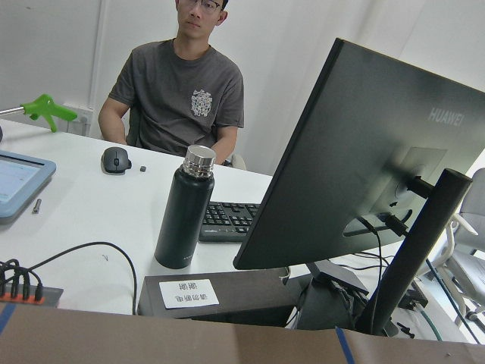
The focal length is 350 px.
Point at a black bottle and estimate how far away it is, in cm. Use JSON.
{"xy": [192, 183], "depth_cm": 56.8}
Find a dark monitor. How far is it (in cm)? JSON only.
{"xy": [383, 121], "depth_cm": 45.3}
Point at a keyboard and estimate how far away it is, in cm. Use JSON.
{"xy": [228, 220], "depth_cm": 79.2}
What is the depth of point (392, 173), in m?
0.556
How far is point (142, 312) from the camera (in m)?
0.516
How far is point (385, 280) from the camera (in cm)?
62.0
